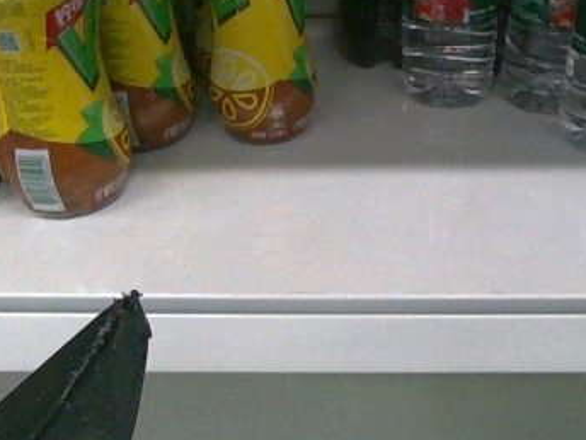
Please report the distance between the lens and the spot at pixel (232,360). A rough figure will do. Don't use digits.

thirty-two centimetres

What's the camera depth reading for the spot at pixel (527,14)? A rough figure will do. Don't use digits.

forty-two centimetres

Report the depth value at the spot at pixel (65,350). A rough figure will do. Don't use digits.

nine centimetres

Estimate how far the spot at pixel (232,360) lies from the spot at pixel (527,14) in the physical scene. A rough figure will do. Don't use digits.

twenty-nine centimetres

I want to know how far the spot at pixel (348,173) is from the camera. A rough figure will do. Don't use digits.

forty-one centimetres

How much more distant than the spot at pixel (385,318) is the spot at pixel (120,67)? A rough figure will do. Don't use digits.

nine centimetres

How far off is the spot at pixel (14,231) from whoever took this picture? A rough figure will do. Don't use digits.

thirty-seven centimetres

Length of the straight line joining the spot at pixel (385,318) and the spot at pixel (14,231)? A rough figure will do. Don't use digits.

twenty centimetres

